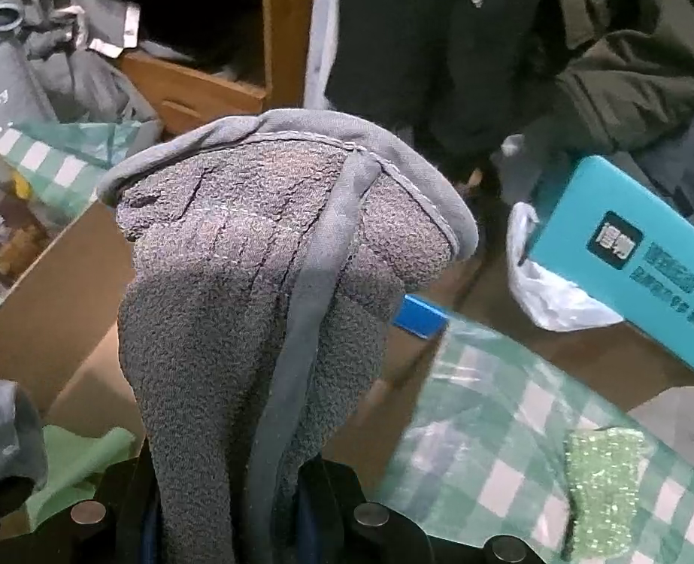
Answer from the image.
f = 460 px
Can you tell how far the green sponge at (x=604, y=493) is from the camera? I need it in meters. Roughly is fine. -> 0.30
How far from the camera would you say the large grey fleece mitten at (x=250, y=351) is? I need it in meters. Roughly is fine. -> 0.09
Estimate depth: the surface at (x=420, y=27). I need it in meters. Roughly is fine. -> 0.43
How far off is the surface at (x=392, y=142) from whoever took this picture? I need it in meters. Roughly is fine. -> 0.11
